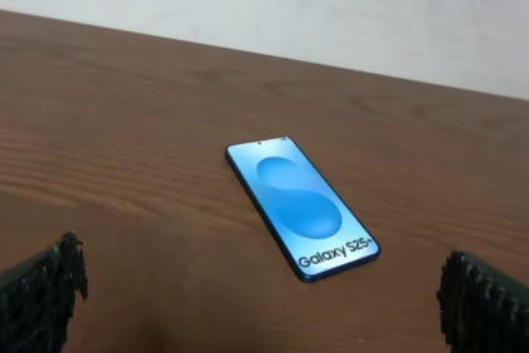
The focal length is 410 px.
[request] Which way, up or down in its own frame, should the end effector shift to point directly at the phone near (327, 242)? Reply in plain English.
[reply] In the gripper's own frame, pointing straight at the phone near (327, 242) requires the gripper to move down.
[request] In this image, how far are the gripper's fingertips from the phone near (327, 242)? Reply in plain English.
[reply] Straight-line range from the fingertips to the phone near (327, 242): 232 mm.
